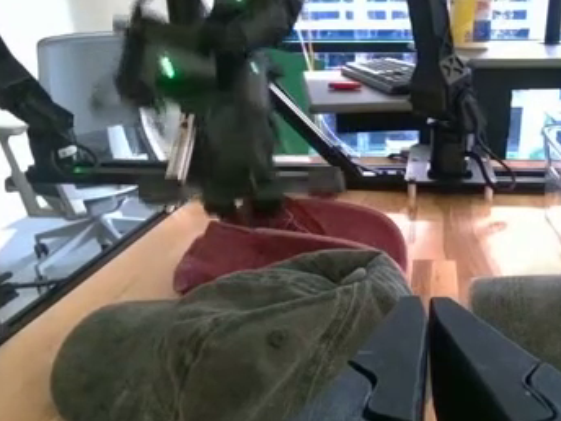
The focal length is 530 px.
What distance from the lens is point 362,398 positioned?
62mm

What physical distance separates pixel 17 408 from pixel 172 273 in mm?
205

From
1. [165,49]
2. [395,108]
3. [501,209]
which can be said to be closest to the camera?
[165,49]

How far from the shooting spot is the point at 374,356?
0.07m

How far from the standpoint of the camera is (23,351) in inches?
17.90

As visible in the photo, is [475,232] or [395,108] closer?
[475,232]

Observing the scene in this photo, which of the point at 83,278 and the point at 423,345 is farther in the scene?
the point at 83,278

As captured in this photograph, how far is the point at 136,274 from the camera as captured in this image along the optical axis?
1.877ft

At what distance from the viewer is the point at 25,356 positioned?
0.45 meters

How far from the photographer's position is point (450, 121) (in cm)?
70.0

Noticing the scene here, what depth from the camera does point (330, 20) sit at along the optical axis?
3.12 metres

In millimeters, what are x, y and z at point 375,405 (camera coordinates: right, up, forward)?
(11, -23, 61)

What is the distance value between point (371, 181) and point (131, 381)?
1.745 feet

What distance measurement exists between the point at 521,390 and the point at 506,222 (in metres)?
0.62

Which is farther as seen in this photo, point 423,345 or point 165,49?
point 165,49

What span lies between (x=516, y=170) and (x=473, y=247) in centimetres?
25.1

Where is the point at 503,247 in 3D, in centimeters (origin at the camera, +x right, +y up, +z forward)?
(25.2, -4.1, 56.3)

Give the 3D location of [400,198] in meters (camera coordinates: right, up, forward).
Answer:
(0.172, 0.017, 0.737)

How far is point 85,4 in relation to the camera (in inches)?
123.77

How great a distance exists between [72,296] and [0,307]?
0.216 feet

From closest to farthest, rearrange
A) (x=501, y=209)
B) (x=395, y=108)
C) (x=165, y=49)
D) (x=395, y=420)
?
(x=395, y=420)
(x=165, y=49)
(x=501, y=209)
(x=395, y=108)

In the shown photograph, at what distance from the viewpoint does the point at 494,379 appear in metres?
0.07

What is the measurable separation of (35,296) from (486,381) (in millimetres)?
536
